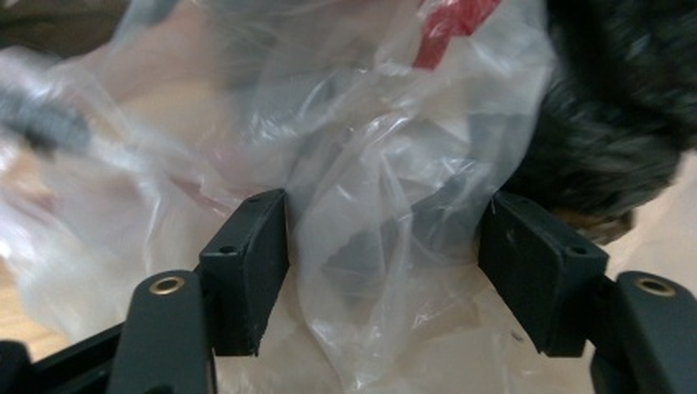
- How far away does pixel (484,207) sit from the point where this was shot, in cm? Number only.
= 9.8
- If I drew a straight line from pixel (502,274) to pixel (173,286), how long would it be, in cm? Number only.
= 7.6
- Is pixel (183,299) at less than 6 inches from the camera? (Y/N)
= Y
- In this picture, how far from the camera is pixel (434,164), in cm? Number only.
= 9.1
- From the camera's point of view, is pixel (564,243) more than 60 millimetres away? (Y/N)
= Y
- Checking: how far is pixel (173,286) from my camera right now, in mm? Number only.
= 70
